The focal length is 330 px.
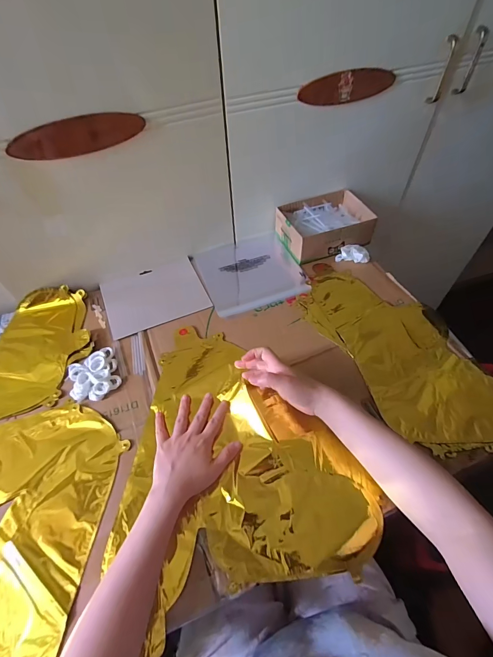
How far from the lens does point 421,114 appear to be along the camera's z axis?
70.4cm

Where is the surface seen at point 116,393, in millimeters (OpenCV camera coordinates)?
(-212, 106, 539)

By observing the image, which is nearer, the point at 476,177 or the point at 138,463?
the point at 138,463

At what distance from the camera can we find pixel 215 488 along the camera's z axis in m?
0.45

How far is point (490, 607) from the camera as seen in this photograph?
0.28 meters

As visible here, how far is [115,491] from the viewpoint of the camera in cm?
45.2

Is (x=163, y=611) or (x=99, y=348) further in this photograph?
(x=99, y=348)

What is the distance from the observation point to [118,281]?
69.1 cm

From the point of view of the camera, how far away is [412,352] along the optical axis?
0.56m

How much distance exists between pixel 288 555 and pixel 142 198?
2.165 ft

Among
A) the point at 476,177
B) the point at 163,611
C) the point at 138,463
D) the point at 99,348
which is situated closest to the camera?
the point at 163,611

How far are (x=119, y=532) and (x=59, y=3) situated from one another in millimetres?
804

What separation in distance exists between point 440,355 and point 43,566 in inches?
25.66

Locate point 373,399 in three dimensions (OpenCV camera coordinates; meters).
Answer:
(0.204, 0.113, 0.515)

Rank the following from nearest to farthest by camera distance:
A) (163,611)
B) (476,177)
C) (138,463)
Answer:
(163,611)
(138,463)
(476,177)

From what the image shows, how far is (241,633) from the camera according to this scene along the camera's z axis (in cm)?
45.8

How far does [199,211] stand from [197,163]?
0.09 meters

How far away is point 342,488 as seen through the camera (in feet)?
1.45

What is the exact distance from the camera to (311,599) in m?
0.50

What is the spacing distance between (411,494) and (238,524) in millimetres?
217

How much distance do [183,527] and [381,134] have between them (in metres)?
0.91

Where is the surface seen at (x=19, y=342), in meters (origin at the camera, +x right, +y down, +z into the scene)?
(-0.419, 0.026, 0.612)

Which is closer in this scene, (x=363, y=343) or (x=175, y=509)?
(x=175, y=509)
